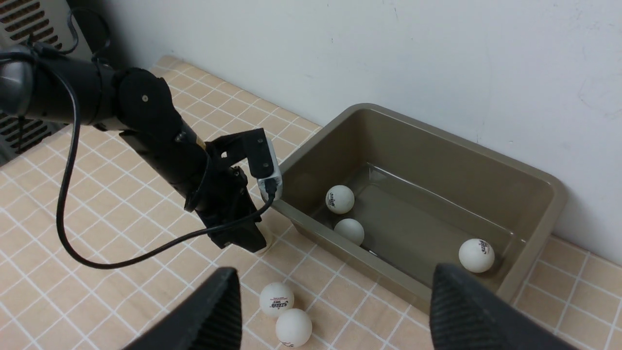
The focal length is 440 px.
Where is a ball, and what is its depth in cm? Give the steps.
Position in the image: (476, 253)
Opposite edges: (476, 238), (476, 272)
Size in pixels = 272 - 238 = 34 px
Actual size ≈ 4.0 cm
Distance from the camera = focal length · actual size / size in pixels = 440 · 4.0 / 34 = 51.8 cm
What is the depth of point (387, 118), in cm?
61.9
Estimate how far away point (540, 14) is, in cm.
42.5
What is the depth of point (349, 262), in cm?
53.9
